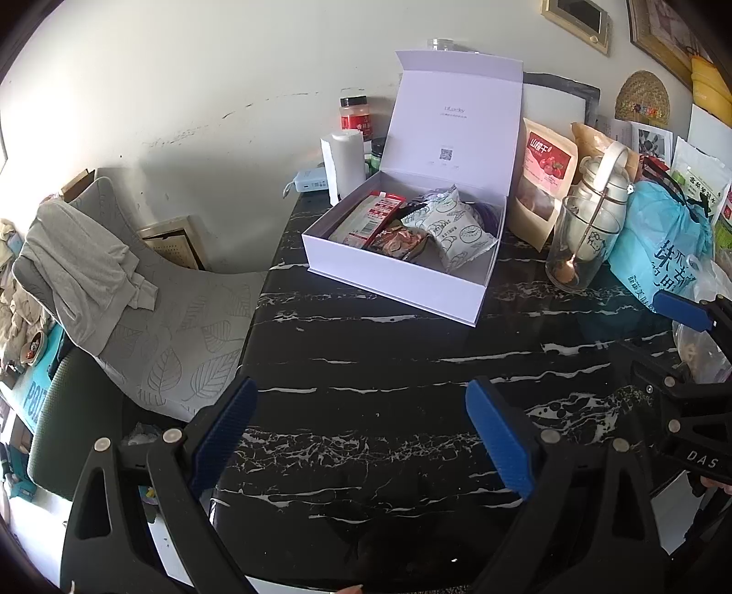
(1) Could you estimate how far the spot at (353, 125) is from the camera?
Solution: 544 millimeters.
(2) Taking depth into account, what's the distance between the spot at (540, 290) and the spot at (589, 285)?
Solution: ~103 millimeters
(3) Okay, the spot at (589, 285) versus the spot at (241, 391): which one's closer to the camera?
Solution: The nearer one is the spot at (241, 391).
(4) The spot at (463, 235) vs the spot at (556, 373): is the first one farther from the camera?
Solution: yep
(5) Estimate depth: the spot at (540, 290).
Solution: 320 millimeters, roughly.
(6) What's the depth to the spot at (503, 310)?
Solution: Roughly 304 millimeters from the viewpoint.
